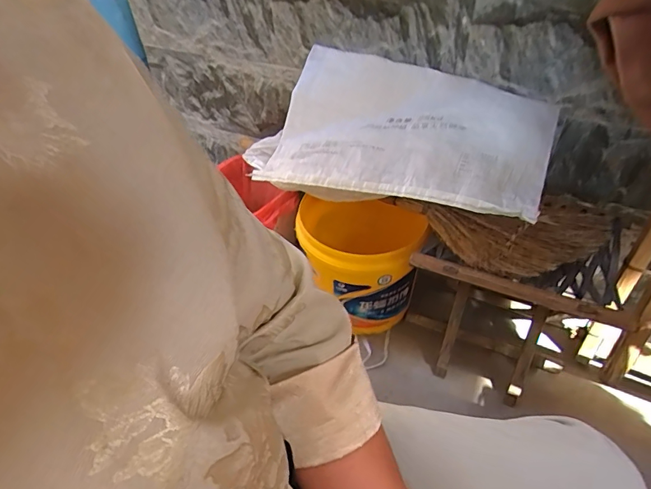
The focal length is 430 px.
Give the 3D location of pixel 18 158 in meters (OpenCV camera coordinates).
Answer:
(-0.089, -0.025, 0.126)

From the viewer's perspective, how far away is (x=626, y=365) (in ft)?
2.29

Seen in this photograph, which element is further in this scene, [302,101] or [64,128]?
[302,101]

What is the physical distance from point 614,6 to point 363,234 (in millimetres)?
606

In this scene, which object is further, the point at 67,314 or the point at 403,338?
the point at 403,338

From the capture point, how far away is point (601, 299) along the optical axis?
2.027 ft

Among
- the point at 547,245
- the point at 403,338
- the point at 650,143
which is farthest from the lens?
the point at 403,338

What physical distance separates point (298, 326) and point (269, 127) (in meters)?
0.88

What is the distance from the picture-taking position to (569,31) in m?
0.71

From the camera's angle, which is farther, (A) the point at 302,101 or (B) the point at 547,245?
(A) the point at 302,101

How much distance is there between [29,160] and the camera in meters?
0.13

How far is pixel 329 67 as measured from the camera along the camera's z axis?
0.92 meters

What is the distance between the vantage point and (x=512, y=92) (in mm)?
781

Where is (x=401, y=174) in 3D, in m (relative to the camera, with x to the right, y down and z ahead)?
(0.123, -0.113, 0.698)

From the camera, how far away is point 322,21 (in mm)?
862

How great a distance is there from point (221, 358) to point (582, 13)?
0.82 meters

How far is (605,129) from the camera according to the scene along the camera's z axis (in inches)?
30.99

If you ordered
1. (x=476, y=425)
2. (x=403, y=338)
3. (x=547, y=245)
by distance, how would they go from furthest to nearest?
(x=403, y=338) → (x=547, y=245) → (x=476, y=425)

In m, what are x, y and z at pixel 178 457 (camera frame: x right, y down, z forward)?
(-0.041, 0.060, 0.123)

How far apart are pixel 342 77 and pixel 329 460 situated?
2.645 feet

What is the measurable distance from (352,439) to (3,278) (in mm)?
235

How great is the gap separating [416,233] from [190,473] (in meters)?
0.87

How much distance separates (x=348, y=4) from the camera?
0.83 m
